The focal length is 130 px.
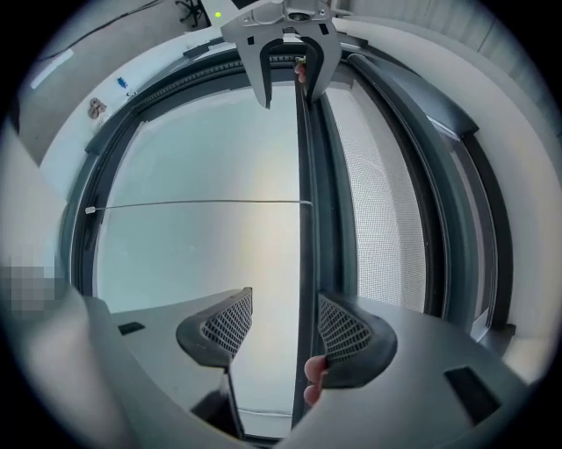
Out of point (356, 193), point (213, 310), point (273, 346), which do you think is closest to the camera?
point (213, 310)

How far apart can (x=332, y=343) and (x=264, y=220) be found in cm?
15.9

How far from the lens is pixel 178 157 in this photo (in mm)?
203

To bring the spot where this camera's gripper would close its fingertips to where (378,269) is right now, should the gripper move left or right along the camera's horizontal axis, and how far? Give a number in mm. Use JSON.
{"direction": "right", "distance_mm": 147}

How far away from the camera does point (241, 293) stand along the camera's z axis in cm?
9.5

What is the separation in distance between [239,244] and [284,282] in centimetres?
8.2

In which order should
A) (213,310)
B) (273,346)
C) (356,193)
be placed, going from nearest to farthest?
(213,310) < (273,346) < (356,193)

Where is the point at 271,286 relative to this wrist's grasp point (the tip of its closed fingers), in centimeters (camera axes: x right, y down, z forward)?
(-0.8, 2.6, 5.4)

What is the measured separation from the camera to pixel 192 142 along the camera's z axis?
0.677 ft

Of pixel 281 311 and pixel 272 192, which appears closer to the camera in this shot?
pixel 281 311

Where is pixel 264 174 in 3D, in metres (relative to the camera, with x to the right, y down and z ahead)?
(-0.029, -0.079, 0.199)

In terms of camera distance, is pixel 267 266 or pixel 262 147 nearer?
pixel 267 266

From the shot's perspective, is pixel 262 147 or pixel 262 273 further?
pixel 262 147

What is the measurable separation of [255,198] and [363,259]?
0.184 meters

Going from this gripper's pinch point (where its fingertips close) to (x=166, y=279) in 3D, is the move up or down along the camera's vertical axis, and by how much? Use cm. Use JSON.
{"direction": "down", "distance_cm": 3.4}

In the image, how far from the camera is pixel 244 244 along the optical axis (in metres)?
0.180

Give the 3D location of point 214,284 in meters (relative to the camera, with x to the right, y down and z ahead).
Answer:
(-0.092, 0.080, 0.158)

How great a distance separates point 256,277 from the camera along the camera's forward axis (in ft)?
0.543

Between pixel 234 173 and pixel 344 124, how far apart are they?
0.818ft

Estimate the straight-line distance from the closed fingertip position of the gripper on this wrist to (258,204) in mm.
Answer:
123

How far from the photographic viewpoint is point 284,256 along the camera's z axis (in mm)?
175

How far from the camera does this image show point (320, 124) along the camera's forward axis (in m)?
0.141

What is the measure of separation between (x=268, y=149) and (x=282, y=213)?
0.111 metres

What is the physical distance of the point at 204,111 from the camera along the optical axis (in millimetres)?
250

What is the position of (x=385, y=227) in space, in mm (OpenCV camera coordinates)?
(162, 4, 179)

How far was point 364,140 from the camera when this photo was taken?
216 mm

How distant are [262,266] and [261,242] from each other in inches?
1.28
